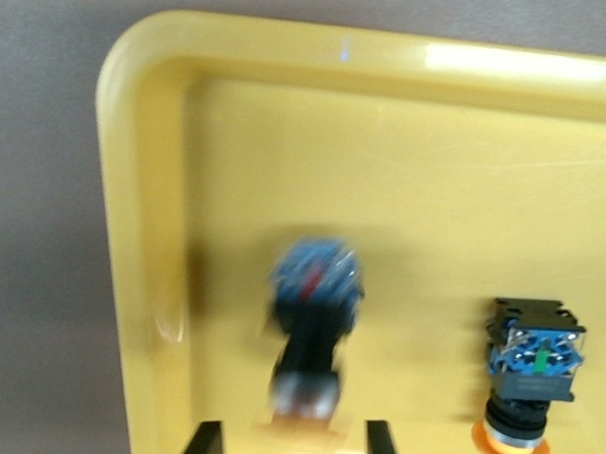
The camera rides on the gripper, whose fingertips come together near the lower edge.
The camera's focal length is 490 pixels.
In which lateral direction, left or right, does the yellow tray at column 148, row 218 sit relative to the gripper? Pretty sure it's left.
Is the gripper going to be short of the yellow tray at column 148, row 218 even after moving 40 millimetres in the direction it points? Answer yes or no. yes
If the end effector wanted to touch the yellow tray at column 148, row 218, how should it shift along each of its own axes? Shift 66 millimetres left, 76 millimetres up and 55 millimetres forward.
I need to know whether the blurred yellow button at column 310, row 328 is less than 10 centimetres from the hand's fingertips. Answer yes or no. yes
